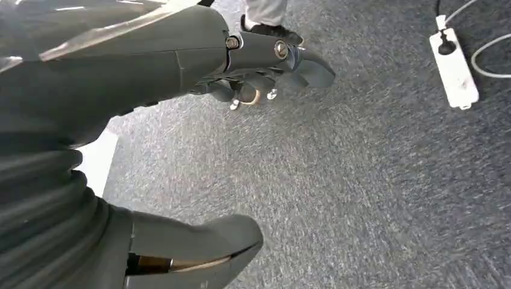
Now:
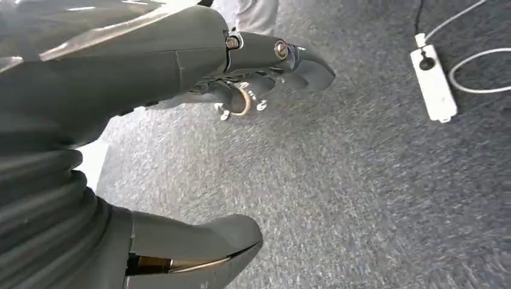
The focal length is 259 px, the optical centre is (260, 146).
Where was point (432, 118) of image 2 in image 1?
[451, 105]
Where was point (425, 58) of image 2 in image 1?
[444, 42]
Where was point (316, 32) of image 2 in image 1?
[327, 18]
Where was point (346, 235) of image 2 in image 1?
[359, 225]
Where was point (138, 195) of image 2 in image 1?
[149, 185]
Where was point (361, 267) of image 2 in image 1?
[374, 258]
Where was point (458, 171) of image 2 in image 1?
[479, 160]
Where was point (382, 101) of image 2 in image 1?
[398, 88]
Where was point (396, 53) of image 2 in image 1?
[413, 38]
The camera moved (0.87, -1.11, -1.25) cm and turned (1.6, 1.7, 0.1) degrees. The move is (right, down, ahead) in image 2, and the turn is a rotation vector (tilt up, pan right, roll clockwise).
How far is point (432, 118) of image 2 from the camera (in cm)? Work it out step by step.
Match in image 1: (451, 105)
Lens distortion: small
Without the rotation = (451, 105) rotated by (-1.6, -1.7, -0.1) degrees = (439, 113)
Disparity in x = 439 − 432 = 7 px, too small to triangulate
Depth ≈ 61.8 cm
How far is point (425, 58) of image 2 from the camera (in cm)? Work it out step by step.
Match in image 1: (444, 42)
Lens distortion: small
Without the rotation = (444, 42) rotated by (-1.6, -1.7, -0.1) degrees = (431, 52)
Disparity in x = 431 − 425 = 6 px, too small to triangulate
Depth ≈ 65.9 cm
